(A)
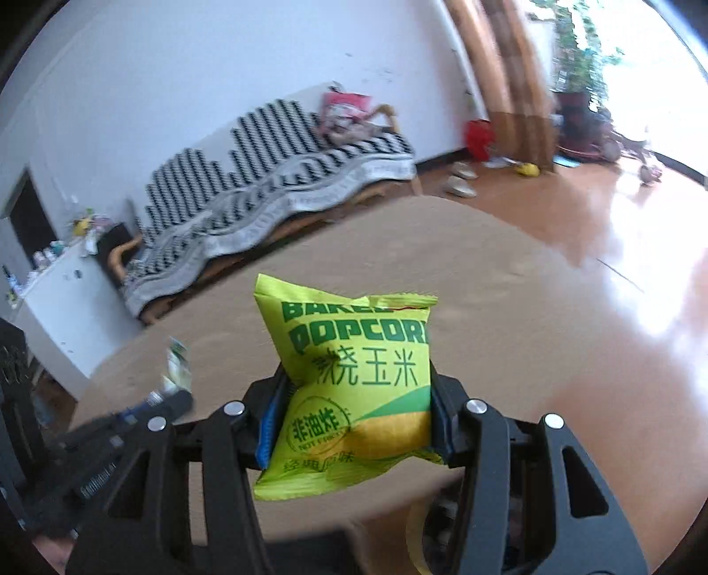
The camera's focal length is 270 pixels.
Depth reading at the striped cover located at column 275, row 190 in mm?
1095 mm
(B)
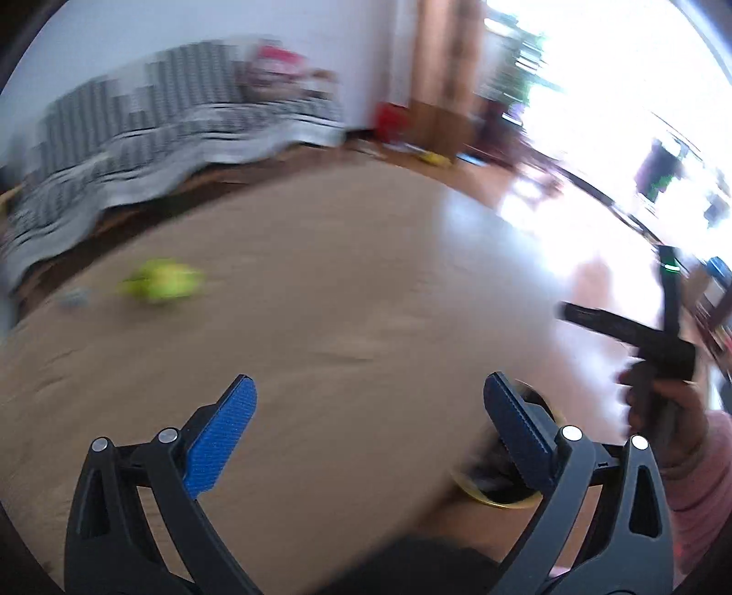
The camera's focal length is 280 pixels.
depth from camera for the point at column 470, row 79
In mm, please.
1421 mm
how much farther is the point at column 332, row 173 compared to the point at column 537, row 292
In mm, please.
178 mm
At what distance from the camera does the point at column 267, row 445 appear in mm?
186 mm
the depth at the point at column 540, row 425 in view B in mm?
66 mm
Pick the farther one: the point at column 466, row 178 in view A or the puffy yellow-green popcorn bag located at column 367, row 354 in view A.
the point at column 466, row 178 in view A
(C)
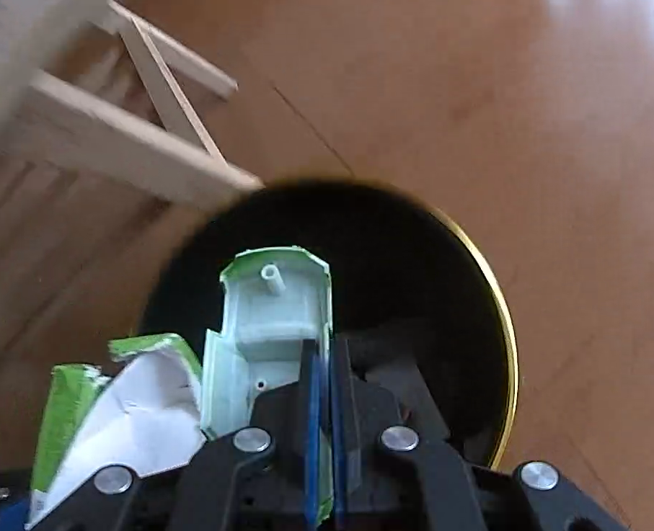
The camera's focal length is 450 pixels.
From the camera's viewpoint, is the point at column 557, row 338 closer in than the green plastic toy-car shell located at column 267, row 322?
no
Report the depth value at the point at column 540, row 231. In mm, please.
469 mm
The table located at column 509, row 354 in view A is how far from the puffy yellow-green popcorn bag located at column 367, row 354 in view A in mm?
214 mm
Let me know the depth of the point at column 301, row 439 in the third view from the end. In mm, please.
74 mm
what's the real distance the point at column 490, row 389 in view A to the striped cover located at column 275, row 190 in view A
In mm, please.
1129 mm
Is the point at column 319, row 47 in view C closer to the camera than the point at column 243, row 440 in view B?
no
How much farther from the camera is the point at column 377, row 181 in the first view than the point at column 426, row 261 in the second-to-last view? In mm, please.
831 mm
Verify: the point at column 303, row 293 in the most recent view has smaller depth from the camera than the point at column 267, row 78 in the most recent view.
yes
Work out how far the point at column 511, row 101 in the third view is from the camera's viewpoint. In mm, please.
521 mm
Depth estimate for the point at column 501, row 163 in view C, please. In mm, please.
503 mm
